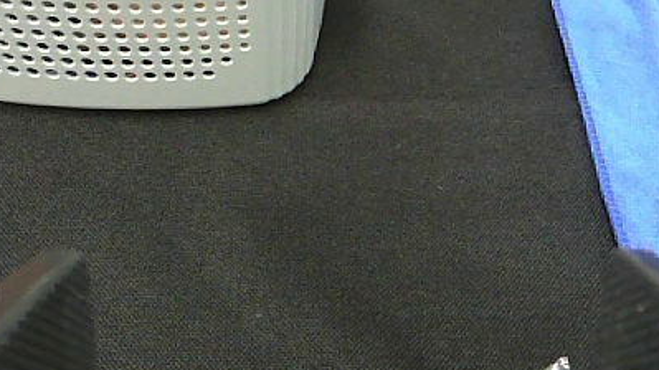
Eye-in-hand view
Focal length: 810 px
From the wrist camera, does the cream-white plastic bin at x=202, y=15 show up left or right of the gripper? left
Tool tip moves 20 cm along its heading. Still short of the cream-white plastic bin at x=202, y=15 afterwards? Write 1 for yes and 0 for no. 1
